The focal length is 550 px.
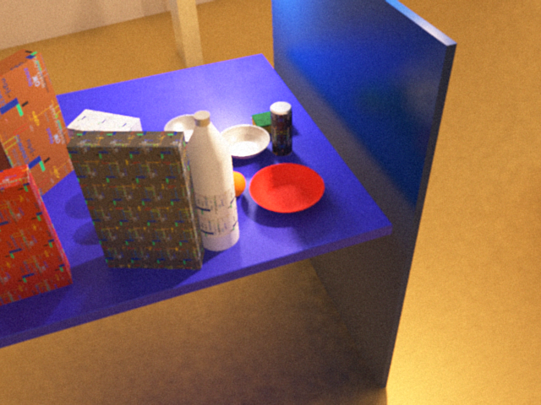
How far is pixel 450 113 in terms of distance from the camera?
2781mm

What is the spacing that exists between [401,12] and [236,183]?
0.50m

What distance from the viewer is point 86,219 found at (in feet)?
4.08

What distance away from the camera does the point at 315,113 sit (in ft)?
5.26

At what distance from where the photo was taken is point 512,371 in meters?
1.70

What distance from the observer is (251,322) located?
187.1 cm

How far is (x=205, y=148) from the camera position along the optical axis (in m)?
0.99

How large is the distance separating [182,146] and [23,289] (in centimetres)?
44.5

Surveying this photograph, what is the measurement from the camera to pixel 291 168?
1318 mm

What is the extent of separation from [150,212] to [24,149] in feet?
1.36

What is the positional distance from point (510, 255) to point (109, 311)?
5.143 feet

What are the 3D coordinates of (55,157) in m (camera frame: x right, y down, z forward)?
(-0.520, -0.109, 1.315)

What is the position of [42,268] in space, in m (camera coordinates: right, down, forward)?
(-0.440, 0.128, 1.049)

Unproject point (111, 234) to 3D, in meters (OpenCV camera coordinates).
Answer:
(-0.312, 0.064, 1.064)

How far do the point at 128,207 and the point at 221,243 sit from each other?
0.22m

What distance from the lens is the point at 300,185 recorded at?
4.267 ft

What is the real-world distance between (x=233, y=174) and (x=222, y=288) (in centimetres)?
82.4

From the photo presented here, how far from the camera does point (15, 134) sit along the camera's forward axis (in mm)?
1190
